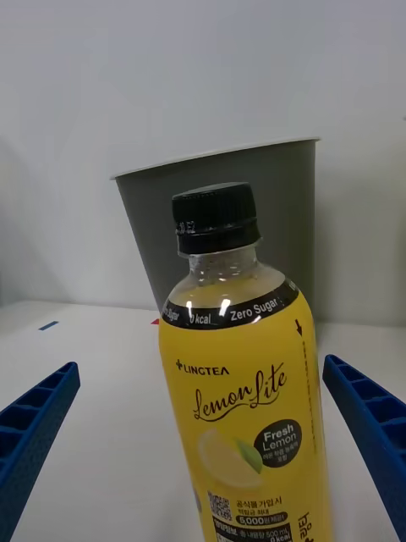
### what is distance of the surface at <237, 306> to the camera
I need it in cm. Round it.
11 centimetres from the camera.

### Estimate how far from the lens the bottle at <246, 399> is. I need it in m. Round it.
Somewhere near 0.11 metres.

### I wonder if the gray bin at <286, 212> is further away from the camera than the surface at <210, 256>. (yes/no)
yes

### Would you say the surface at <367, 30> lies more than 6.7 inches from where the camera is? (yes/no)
yes

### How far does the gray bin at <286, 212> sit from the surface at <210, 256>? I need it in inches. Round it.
About 7 inches, straight-line.

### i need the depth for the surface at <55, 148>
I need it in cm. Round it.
Looks like 58 centimetres.

